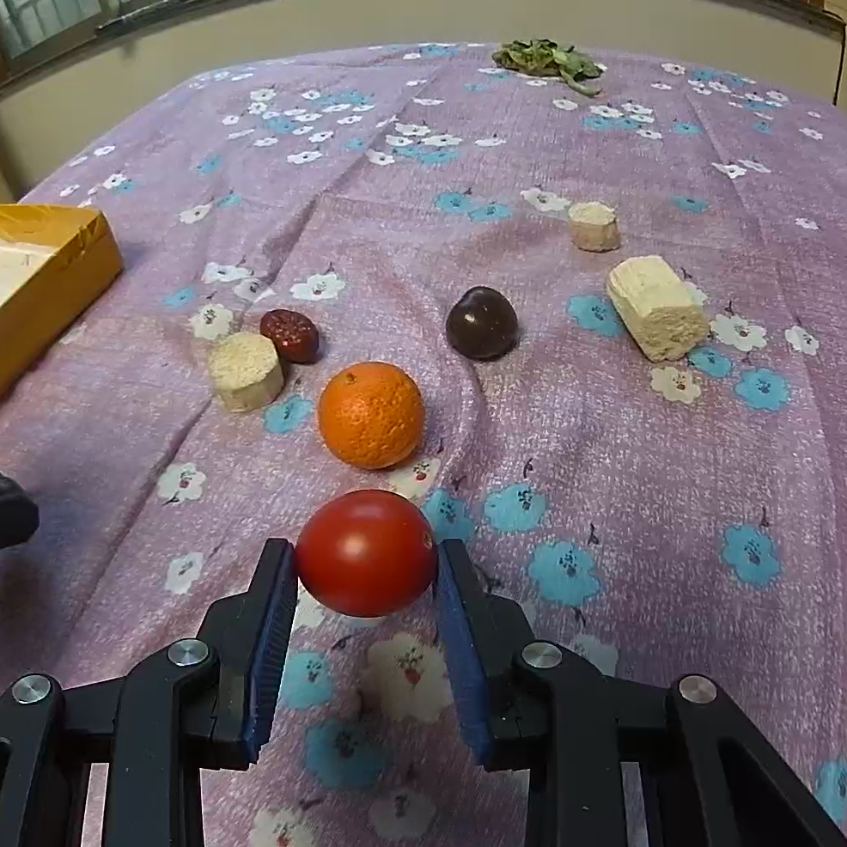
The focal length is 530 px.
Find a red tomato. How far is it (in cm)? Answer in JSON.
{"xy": [366, 563], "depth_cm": 10.6}
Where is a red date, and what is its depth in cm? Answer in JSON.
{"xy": [289, 334], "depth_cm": 20.3}
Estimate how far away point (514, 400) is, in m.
0.18
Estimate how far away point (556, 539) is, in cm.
14.6
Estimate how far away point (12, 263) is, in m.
0.34
